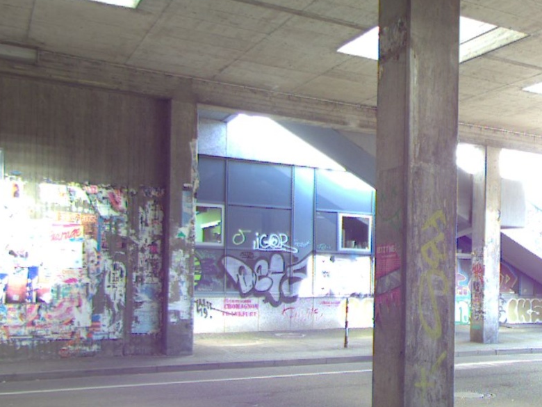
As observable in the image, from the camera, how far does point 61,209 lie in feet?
40.8

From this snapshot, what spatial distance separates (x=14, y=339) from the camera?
12010 millimetres

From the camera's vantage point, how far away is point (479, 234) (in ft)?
50.1

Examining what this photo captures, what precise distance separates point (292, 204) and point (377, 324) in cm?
1240

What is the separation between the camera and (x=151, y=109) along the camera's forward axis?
13087 mm

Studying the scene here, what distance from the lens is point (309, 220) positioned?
699 inches

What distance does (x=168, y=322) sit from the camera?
12663mm

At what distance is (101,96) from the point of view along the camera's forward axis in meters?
12.8

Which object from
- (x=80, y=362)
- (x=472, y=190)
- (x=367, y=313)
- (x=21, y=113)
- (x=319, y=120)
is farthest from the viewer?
(x=472, y=190)

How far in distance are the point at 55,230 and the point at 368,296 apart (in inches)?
320

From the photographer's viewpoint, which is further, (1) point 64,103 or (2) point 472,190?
(2) point 472,190

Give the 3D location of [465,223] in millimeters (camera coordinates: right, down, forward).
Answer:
(4687, 437, 16044)

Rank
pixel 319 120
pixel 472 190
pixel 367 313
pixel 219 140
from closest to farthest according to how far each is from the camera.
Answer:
pixel 367 313
pixel 319 120
pixel 472 190
pixel 219 140

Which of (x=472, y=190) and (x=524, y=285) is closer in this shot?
(x=472, y=190)

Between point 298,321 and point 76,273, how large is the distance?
6613mm

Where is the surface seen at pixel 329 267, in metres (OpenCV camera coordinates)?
(1.53, 1.60, 17.85)

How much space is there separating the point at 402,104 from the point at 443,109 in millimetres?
361

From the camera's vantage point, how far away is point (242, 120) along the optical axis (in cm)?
1729

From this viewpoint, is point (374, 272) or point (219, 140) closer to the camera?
point (374, 272)

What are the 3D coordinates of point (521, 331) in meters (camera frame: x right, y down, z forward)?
(6.28, 3.06, 16.31)

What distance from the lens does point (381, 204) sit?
535cm

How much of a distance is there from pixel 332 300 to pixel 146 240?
6.47m

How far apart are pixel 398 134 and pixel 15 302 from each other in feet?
28.7
